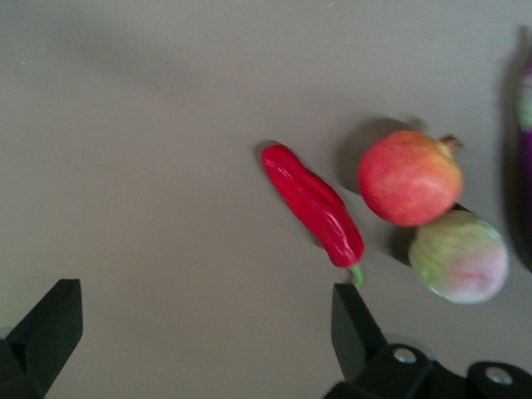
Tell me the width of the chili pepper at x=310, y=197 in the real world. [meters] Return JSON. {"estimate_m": 0.039}
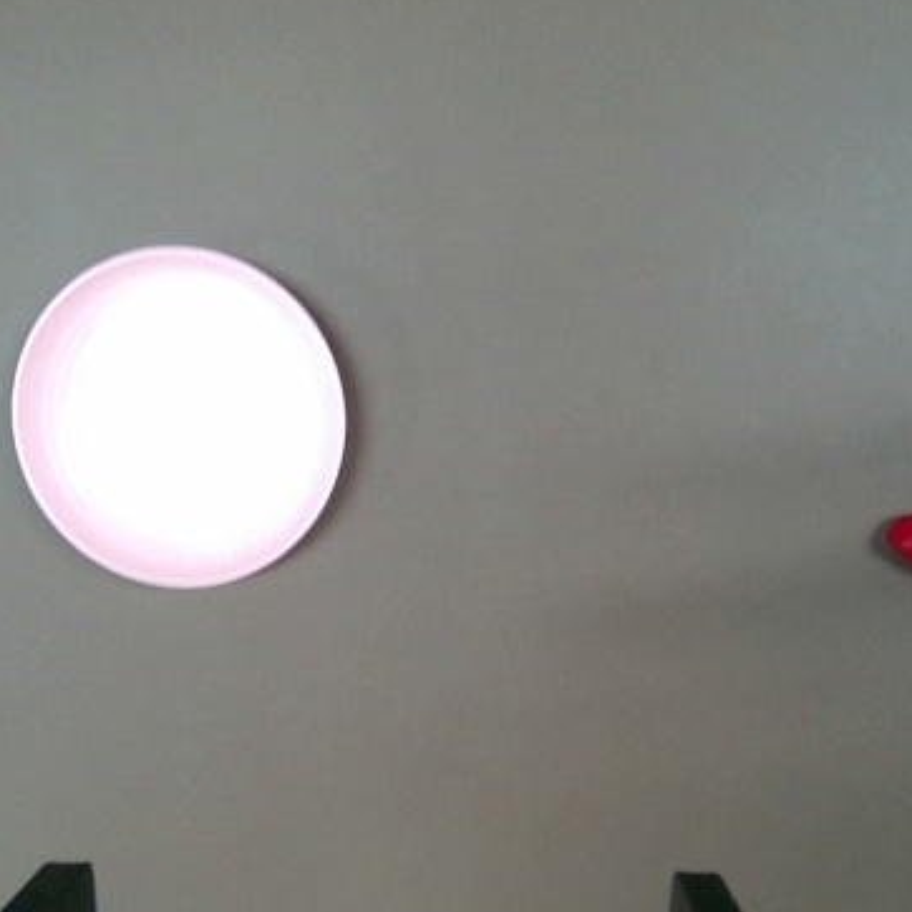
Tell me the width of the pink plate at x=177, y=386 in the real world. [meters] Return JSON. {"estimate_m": 0.197}
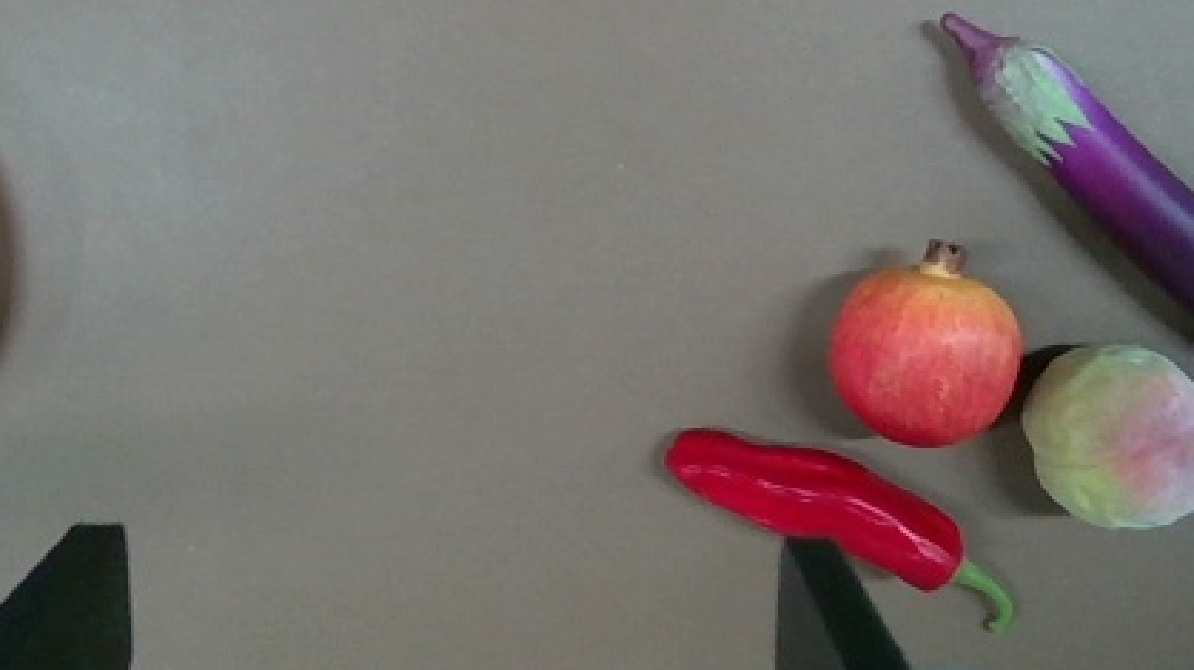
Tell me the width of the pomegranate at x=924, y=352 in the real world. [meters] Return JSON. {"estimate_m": 0.076}
